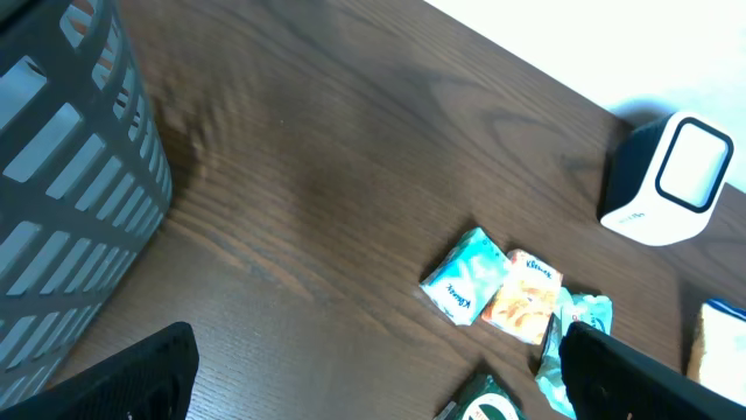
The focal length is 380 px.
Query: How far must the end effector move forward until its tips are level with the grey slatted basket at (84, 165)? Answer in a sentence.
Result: Depth-wise, along the approach, the grey slatted basket at (84, 165) lies in front of the fingers by 3.0 in.
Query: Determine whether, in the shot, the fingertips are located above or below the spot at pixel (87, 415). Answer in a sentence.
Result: The fingertips appear above the spot at pixel (87, 415) in the shot.
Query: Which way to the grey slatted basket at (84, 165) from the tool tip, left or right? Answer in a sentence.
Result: Horizontally, the grey slatted basket at (84, 165) is offset from the gripper to the left.
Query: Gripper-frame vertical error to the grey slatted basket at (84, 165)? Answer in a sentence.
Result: The up/down move of the end effector in its own frame that lines it up with the grey slatted basket at (84, 165) is 0.8 in up.
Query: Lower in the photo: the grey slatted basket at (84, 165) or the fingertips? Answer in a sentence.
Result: In the photo, the fingertips appear lower than the grey slatted basket at (84, 165).
